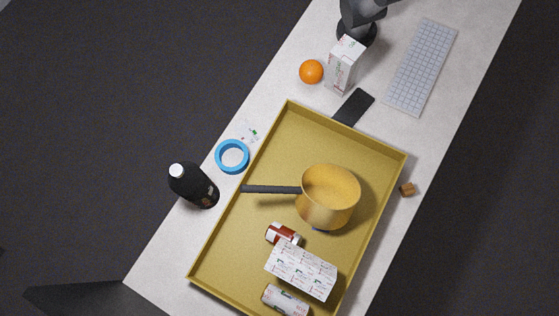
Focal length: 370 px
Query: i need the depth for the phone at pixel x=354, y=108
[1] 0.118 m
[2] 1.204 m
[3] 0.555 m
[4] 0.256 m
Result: 2
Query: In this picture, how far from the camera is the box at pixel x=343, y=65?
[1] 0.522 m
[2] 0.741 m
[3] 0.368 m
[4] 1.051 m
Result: 4
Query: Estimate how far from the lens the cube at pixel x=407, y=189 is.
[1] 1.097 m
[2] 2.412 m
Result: 1
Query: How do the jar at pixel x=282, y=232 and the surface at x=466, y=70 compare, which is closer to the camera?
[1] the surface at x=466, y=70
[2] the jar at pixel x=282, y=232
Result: 2
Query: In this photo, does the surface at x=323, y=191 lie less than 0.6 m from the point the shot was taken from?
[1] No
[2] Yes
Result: 1
